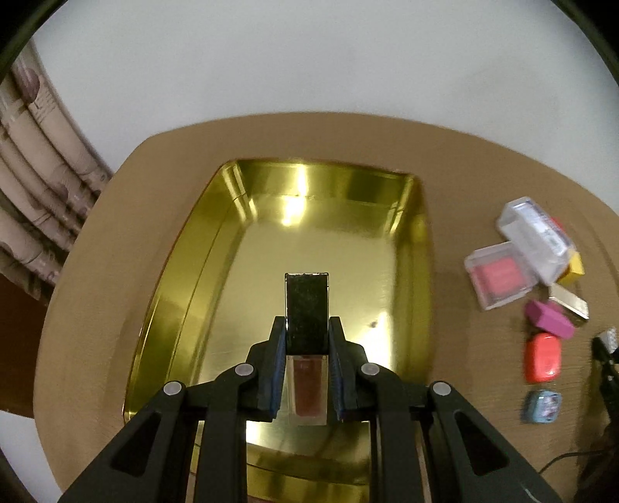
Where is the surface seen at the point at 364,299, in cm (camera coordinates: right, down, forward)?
(4.5, 2.9, 18.3)

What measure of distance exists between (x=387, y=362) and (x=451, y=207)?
174 millimetres

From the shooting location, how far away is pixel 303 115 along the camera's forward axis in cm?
32.3

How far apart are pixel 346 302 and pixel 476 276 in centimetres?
12.2

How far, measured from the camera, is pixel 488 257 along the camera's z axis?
0.168 m

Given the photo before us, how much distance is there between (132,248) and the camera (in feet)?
0.774

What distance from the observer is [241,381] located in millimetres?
70

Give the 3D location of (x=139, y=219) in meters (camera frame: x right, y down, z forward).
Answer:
(-0.223, -0.057, 0.258)

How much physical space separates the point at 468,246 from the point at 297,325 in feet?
0.628

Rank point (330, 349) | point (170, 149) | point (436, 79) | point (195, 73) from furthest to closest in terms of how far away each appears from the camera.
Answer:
point (170, 149), point (195, 73), point (436, 79), point (330, 349)

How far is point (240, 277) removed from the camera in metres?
0.202

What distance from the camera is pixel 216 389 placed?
64mm

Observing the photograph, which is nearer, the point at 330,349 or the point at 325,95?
the point at 330,349

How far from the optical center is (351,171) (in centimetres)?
18.4

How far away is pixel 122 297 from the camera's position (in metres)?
0.206

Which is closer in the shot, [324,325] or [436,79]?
[324,325]

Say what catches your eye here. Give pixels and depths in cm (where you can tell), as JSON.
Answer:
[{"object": "lip gloss tube", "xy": [307, 308], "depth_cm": 10.7}, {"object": "gold tin tray", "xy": [387, 193]}]

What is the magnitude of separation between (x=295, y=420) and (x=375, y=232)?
166 millimetres
